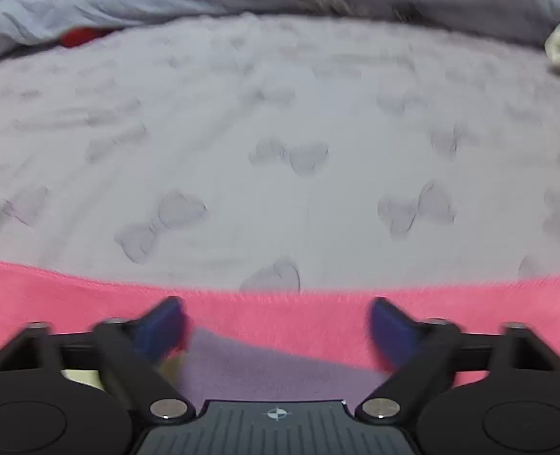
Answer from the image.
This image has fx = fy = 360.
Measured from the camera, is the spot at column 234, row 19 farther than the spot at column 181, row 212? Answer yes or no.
yes

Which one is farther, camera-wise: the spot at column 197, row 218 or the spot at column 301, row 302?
I think the spot at column 197, row 218.

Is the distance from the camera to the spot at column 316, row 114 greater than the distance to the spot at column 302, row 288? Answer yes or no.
yes

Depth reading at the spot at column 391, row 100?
12.1 inches, roughly.

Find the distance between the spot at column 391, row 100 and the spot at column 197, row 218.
Close to 8.4 inches.

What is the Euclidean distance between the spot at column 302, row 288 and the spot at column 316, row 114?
It comes to 6.6 inches.

